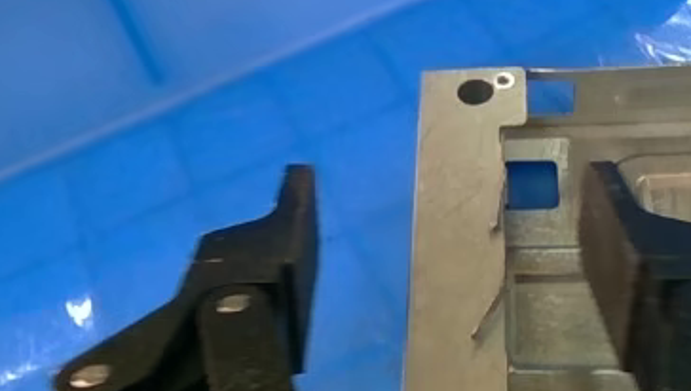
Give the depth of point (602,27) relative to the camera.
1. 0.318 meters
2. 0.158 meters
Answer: 1.
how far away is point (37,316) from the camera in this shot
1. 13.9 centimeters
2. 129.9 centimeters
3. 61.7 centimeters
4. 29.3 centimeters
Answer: 4.
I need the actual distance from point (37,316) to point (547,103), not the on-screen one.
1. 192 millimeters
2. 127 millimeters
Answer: 1.
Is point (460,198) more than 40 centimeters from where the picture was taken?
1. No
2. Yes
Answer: 1.
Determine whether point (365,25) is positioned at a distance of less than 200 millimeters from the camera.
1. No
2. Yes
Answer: 1.
